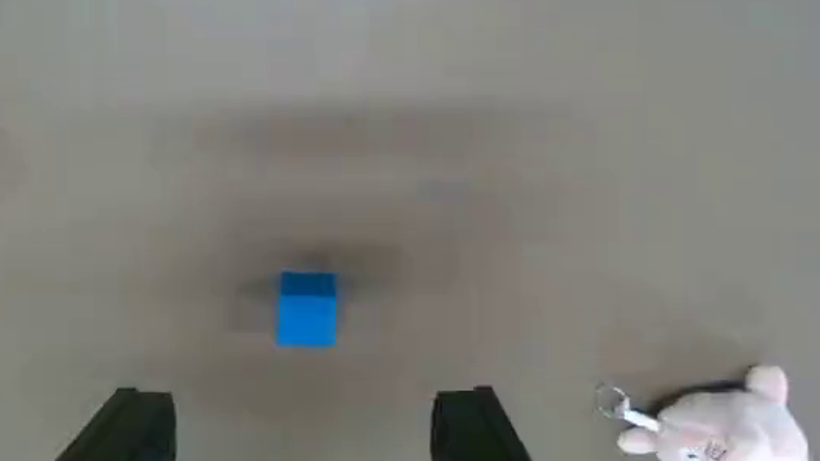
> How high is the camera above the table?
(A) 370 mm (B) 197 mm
A
